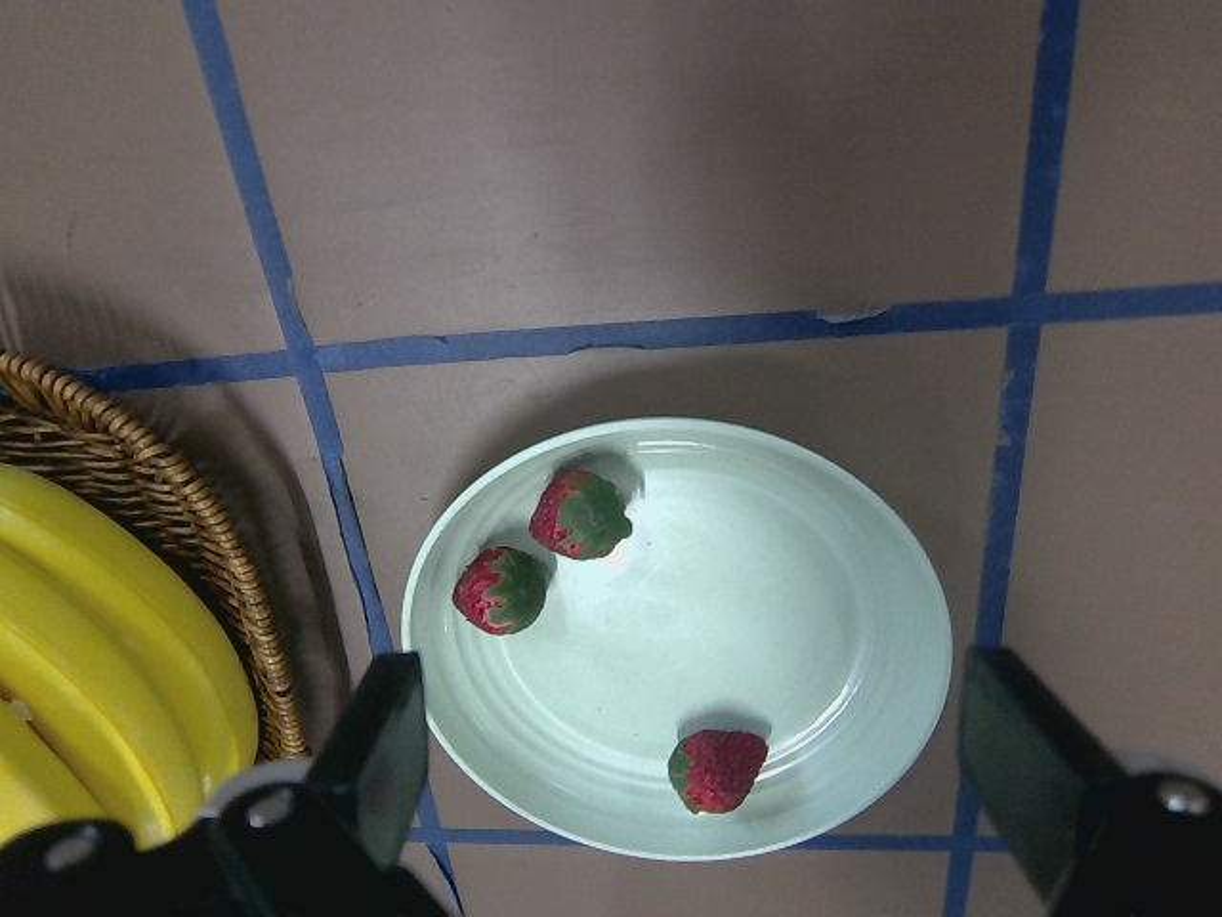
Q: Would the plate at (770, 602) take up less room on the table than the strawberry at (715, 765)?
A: no
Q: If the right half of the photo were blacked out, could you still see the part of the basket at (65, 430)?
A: yes
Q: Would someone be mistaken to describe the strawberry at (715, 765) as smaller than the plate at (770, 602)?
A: no
